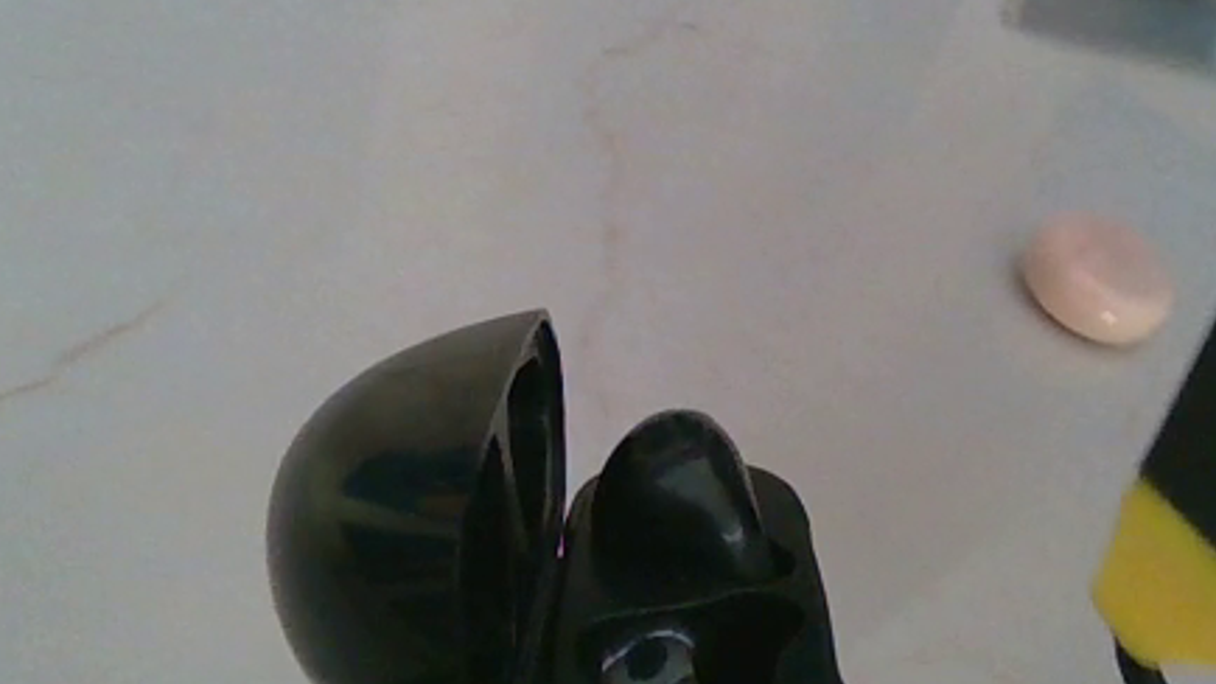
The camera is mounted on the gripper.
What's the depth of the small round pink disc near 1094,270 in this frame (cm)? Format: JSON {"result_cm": 34.6}
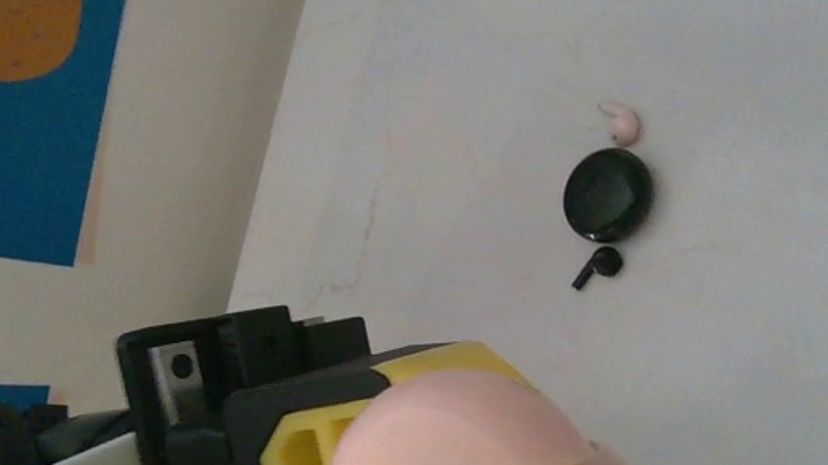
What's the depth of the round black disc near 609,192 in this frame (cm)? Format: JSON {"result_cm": 32.6}
